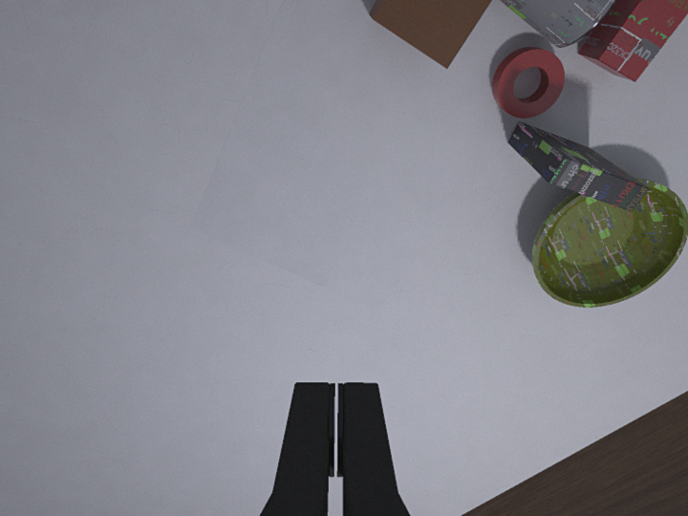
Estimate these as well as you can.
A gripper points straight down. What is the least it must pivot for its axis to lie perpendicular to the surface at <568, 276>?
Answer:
39°
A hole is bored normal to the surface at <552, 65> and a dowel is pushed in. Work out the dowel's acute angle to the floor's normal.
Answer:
0°
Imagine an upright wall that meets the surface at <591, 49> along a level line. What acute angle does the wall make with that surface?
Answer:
0°
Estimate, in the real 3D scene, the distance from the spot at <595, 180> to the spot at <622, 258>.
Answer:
21 centimetres
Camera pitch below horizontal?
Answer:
58°
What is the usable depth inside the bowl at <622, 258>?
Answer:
4 centimetres
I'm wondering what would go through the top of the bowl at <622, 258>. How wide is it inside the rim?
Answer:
15 centimetres
